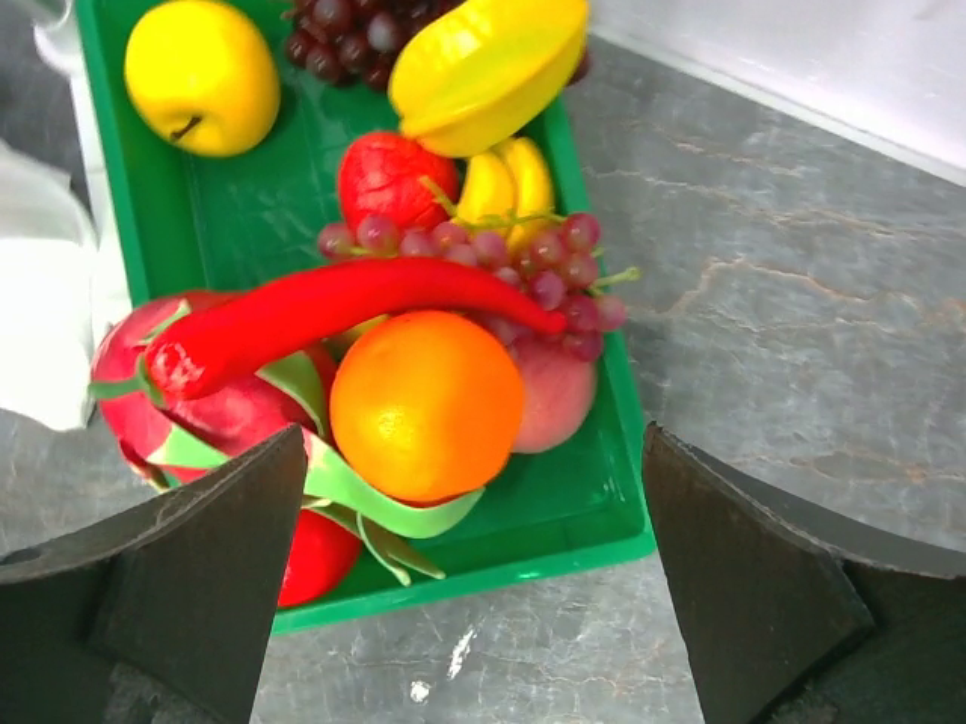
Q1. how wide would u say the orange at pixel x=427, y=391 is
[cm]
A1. Roughly 7.3 cm.

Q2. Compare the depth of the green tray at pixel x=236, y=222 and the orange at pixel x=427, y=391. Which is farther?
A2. Farther: the green tray

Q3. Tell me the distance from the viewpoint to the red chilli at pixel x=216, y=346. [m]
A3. Its depth is about 0.205 m.

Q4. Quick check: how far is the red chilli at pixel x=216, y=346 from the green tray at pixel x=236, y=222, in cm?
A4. approx 19.6 cm

